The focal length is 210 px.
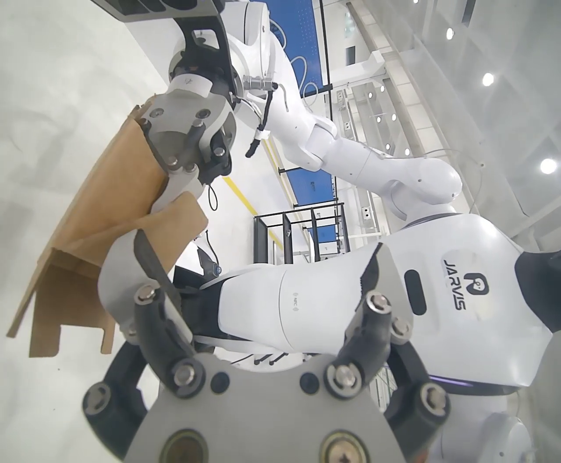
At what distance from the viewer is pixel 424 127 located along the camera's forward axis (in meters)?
4.030

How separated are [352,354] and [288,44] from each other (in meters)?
3.313

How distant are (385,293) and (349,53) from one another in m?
6.579

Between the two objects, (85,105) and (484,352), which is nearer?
(484,352)

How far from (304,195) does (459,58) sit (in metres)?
3.502

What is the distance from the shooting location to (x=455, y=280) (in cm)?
28.6

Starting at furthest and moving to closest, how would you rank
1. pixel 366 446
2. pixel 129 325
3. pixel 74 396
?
pixel 74 396
pixel 129 325
pixel 366 446

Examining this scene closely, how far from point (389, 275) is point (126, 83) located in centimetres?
51.6

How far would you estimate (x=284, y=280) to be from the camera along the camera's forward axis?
0.501 m

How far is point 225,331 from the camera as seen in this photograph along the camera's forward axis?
0.541 m

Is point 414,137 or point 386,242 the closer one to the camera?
point 386,242

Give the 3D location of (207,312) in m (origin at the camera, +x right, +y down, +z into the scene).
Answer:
(-0.191, 0.244, 0.659)

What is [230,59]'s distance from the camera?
176mm

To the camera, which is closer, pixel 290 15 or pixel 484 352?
pixel 484 352

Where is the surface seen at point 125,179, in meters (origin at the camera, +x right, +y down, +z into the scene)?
(-0.079, -0.031, 0.114)

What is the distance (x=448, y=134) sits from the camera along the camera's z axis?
12.022 feet

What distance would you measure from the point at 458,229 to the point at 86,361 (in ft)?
1.924

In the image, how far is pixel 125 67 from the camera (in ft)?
1.208

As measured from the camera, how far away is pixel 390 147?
487.7 centimetres

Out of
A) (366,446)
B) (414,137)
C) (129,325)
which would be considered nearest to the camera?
(366,446)

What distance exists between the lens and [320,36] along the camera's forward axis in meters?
2.397

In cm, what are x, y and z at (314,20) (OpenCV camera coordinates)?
(51.1, -236.0, 215.5)

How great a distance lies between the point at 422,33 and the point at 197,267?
5842 mm
